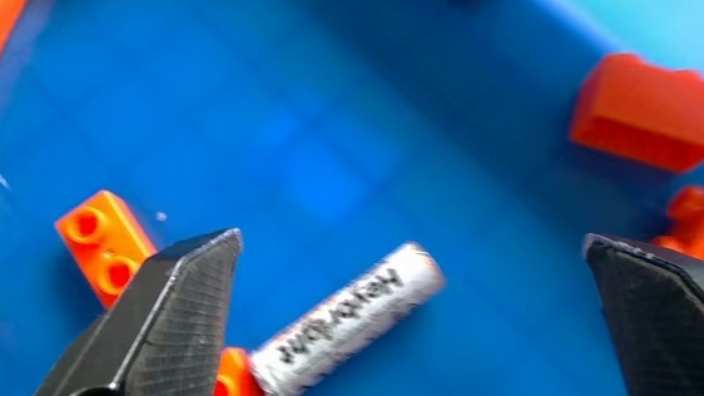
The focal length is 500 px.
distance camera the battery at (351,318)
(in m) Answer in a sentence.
The depth of the battery at (351,318) is 0.109 m.

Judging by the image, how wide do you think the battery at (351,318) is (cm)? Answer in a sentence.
In reality, the battery at (351,318) is 1.3 cm wide.

